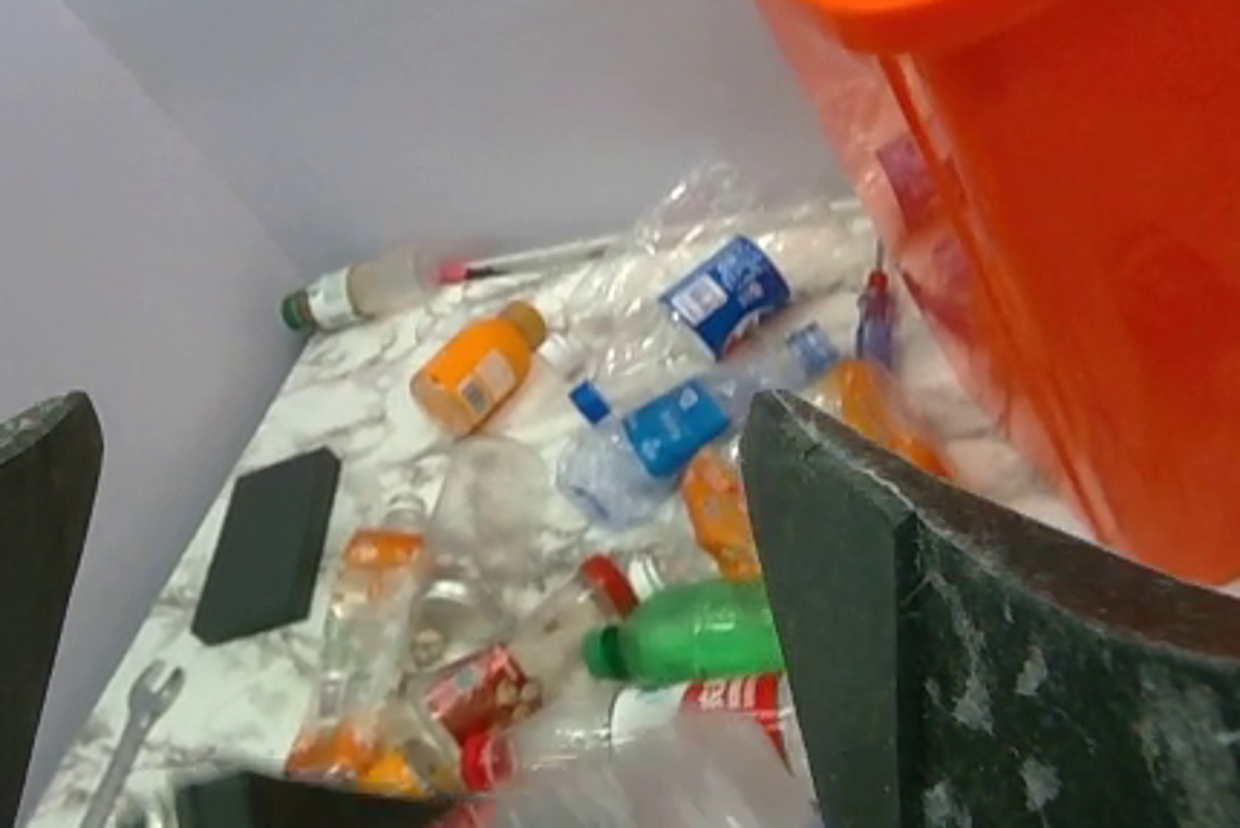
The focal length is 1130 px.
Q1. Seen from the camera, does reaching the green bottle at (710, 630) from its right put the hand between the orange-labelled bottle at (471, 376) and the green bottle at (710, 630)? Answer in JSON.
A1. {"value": "no"}

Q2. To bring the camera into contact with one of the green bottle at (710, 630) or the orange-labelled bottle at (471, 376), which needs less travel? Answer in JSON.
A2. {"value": "the green bottle"}

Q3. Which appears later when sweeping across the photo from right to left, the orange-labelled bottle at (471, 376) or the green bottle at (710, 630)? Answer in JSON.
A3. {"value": "the orange-labelled bottle"}

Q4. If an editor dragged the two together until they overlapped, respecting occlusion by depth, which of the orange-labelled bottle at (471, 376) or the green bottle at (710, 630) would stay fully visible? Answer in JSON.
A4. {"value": "the green bottle"}

